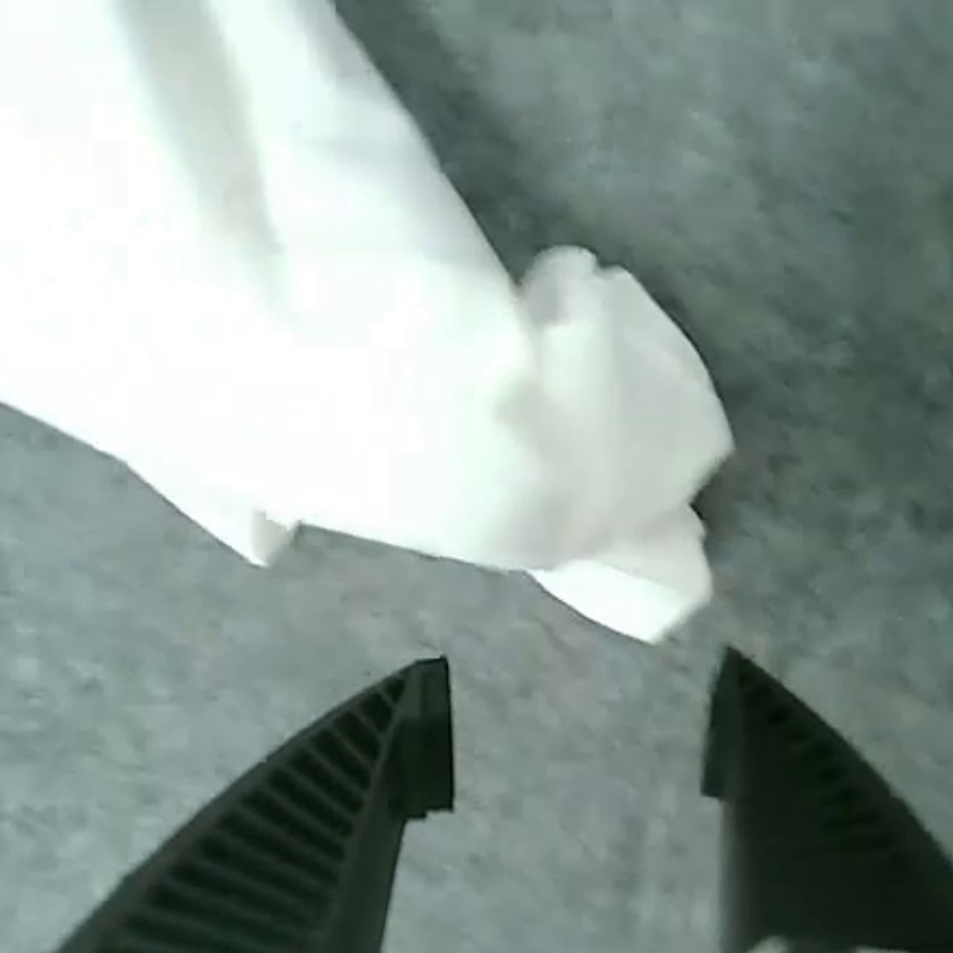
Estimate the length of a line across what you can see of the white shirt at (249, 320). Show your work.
Real span ≈ 8.6 cm
Opposite edges: (152, 486), (387, 84)
Span in pixels = √((387 − 152)² + (486 − 84)²) = 466 px
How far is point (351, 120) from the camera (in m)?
0.158
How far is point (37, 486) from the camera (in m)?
0.212
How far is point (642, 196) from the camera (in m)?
0.196
